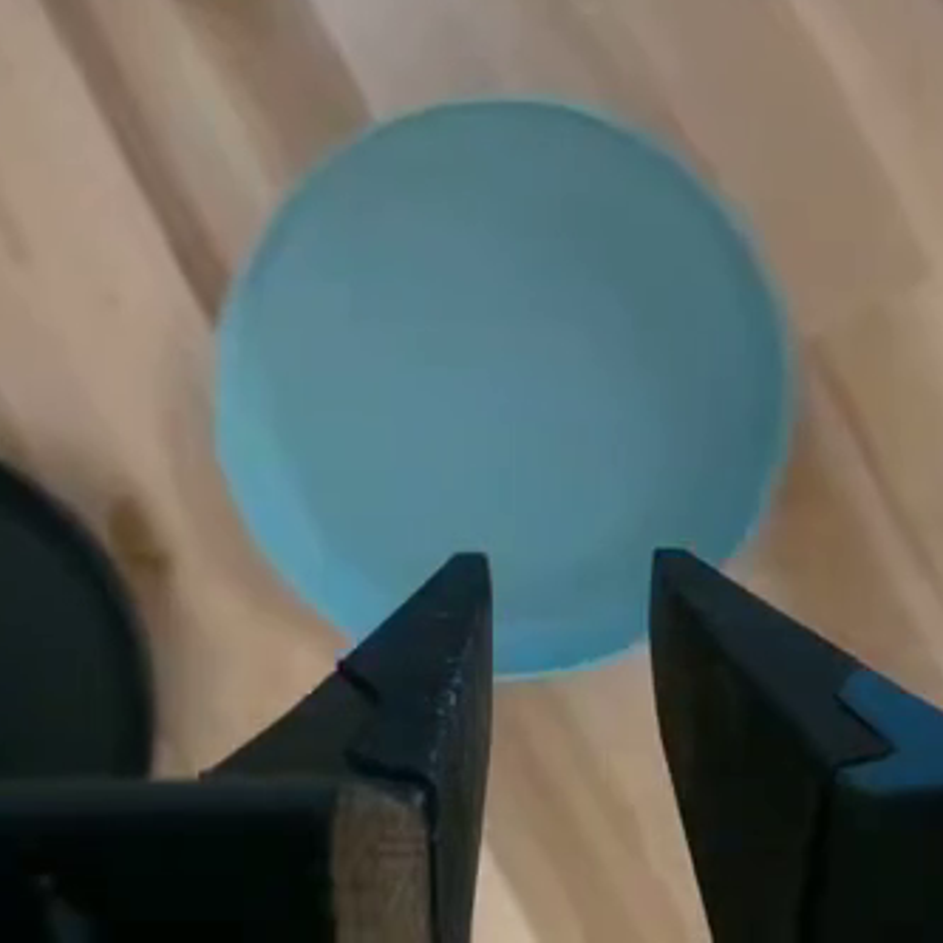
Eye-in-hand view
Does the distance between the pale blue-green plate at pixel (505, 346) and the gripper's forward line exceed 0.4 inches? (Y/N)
Y.
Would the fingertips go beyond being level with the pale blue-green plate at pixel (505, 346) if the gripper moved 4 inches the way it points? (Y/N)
N.
